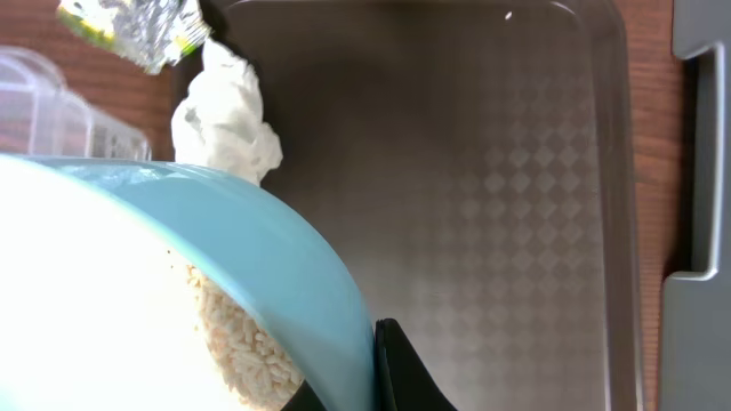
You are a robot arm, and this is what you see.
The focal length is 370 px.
Query: At which pixel can you see a dark brown serving tray, and how far away, in mm?
Result: (491, 206), 250 mm
Query: Check whether the camera can see a small round light-blue plastic cup.
Result: Yes.
Query: Could you figure out which of the spot at pixel (304, 281) and the spot at pixel (579, 280) is farther away?
Result: spot at pixel (579, 280)
